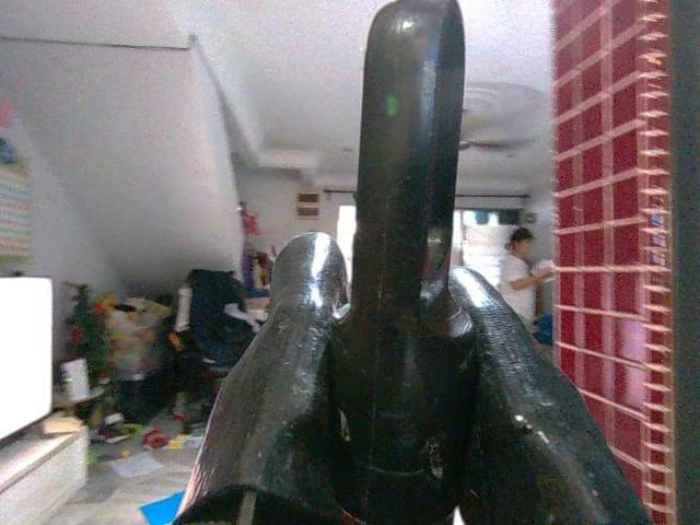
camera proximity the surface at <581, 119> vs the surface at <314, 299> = the surface at <314, 299>
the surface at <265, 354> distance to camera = 2.4 in
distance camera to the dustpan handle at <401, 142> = 2.3 in
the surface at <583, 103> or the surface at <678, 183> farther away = the surface at <583, 103>
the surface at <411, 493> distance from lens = 2.5 in
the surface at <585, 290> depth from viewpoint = 21.0 in
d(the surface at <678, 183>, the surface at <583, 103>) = 6.3 in
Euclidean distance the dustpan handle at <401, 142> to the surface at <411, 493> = 1.9 in
